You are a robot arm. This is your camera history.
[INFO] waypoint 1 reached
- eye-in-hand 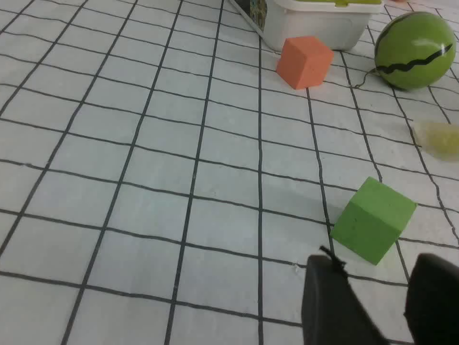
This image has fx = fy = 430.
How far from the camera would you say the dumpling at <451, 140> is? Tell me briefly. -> Estimated at 40.5 cm.
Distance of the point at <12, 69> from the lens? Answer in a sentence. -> It's roughly 33.8 cm from the lens.
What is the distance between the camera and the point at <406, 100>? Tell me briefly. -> Close to 45.4 cm.
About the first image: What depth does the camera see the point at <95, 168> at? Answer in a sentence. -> That's 28.0 cm.
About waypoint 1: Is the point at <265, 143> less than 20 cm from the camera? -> no
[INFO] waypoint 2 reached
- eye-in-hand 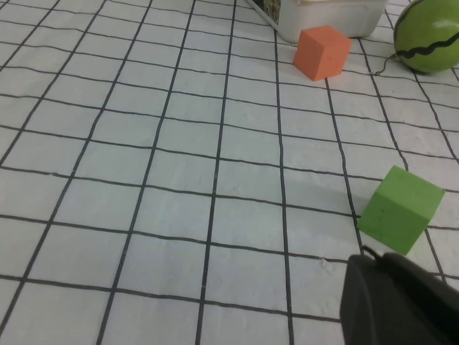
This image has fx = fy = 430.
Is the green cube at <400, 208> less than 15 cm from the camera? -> no
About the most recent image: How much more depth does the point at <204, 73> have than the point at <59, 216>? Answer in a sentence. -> That's about 14.4 cm.
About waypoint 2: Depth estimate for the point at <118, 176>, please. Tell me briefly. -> Roughly 28.4 cm.
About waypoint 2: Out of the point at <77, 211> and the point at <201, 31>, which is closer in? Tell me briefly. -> The point at <77, 211>, I think.
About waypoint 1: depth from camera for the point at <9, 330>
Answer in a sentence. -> The point at <9, 330> sits about 19.1 cm away.
